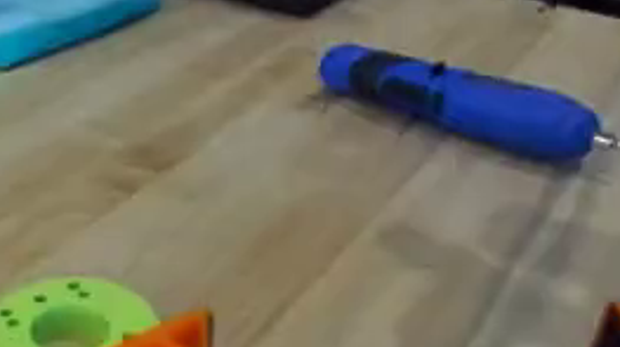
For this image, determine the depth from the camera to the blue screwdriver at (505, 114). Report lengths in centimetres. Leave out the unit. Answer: 58.3
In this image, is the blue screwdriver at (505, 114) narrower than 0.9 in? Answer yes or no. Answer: No.
